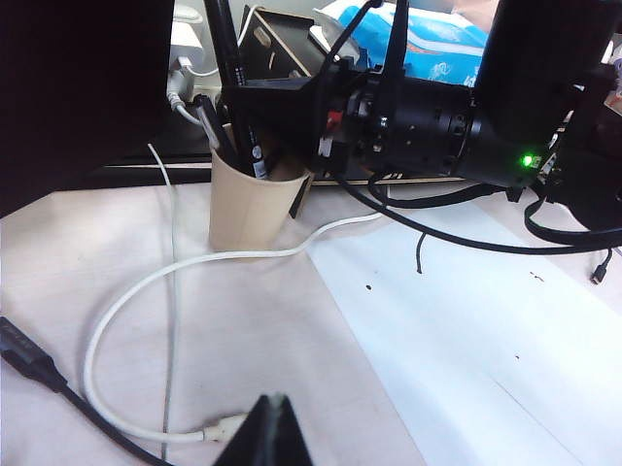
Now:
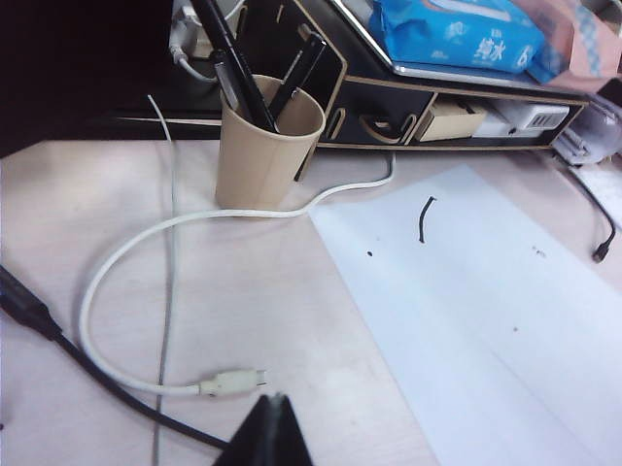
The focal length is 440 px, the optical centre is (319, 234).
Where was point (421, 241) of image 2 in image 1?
[419, 272]
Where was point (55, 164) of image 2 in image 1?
[60, 214]
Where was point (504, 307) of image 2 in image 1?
[505, 335]
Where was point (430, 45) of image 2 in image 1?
hidden
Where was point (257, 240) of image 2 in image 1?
[256, 280]
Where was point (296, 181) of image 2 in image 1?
[294, 218]
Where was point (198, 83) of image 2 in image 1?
[195, 128]
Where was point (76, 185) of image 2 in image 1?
[79, 235]
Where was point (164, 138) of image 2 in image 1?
[164, 183]
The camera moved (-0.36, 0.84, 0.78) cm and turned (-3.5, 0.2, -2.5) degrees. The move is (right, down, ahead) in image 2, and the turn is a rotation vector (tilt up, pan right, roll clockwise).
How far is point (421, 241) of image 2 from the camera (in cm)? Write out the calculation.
Same point in image 1: (419, 272)
Lens distortion: small
Without the rotation = (419, 272) rotated by (3.5, -0.2, 2.5) degrees = (416, 249)
Disparity in y = 249 - 241 = 8 px, too small to triangulate
Depth: about 41.4 cm
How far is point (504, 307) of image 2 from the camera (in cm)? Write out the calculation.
Same point in image 1: (505, 335)
Lens distortion: small
Without the rotation = (505, 335) rotated by (3.5, -0.2, 2.5) degrees = (497, 315)
Disparity in y = 315 - 307 = 8 px, too small to triangulate
Depth: about 39.2 cm
